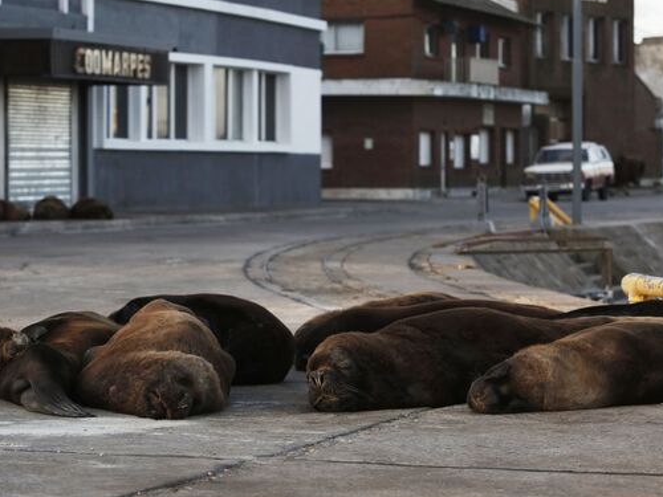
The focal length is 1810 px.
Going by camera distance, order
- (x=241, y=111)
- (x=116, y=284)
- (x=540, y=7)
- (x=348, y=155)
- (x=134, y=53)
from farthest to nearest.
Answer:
(x=540, y=7) → (x=348, y=155) → (x=241, y=111) → (x=134, y=53) → (x=116, y=284)

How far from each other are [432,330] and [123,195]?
3055cm

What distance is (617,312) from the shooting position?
1077 centimetres

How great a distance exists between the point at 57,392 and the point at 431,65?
53.7 m

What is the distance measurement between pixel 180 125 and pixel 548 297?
24.7 meters

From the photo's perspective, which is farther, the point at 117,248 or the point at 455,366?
the point at 117,248

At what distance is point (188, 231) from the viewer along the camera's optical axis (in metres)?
32.9

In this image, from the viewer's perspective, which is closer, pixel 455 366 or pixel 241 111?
pixel 455 366

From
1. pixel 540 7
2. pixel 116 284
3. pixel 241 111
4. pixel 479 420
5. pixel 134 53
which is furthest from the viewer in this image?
pixel 540 7

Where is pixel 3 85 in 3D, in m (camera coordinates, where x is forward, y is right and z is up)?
(35.15, -6.39, 3.18)

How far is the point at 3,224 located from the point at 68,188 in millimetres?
6420

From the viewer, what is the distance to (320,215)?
1666 inches

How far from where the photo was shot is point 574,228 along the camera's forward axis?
35.4m

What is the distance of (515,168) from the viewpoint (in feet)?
230

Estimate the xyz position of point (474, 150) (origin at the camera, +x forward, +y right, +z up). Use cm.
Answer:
(6550, 516, 355)

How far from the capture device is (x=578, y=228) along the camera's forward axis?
35.5 meters

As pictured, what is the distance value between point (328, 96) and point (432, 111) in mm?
3869

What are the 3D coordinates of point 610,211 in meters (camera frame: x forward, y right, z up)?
(48.59, 7.49, 1.00)

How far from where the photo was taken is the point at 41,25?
3587 cm

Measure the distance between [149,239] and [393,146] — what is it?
103 ft

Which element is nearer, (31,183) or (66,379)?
(66,379)

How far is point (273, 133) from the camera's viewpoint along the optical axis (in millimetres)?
46548

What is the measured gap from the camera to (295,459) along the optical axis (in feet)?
24.6
